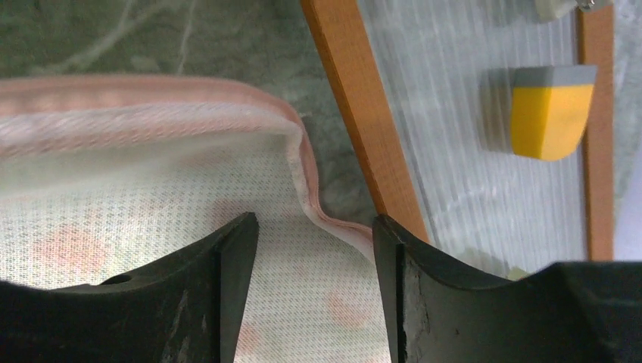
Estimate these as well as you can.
how wide is the yellow-and-grey block, more than 30 millimeters?
yes

